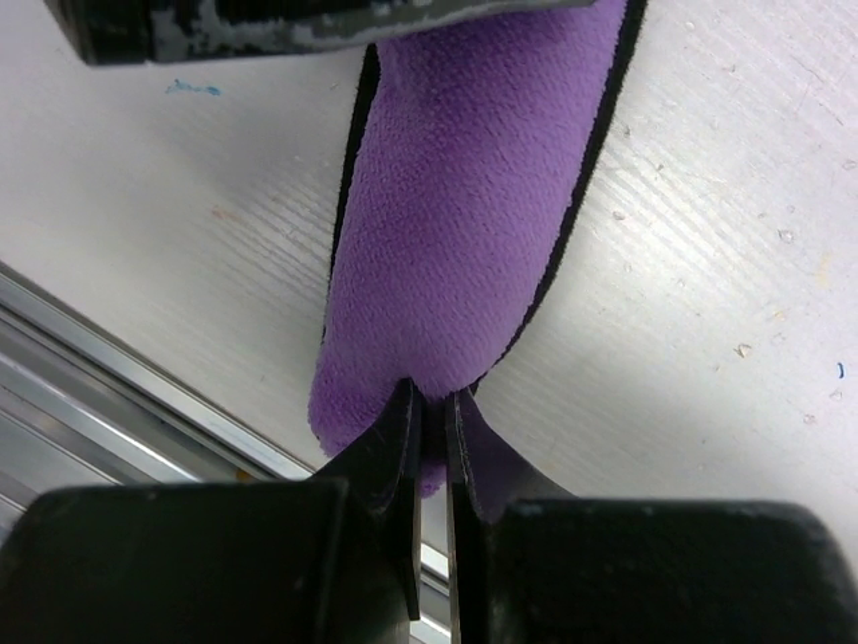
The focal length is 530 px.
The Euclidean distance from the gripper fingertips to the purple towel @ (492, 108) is 0.077 m.
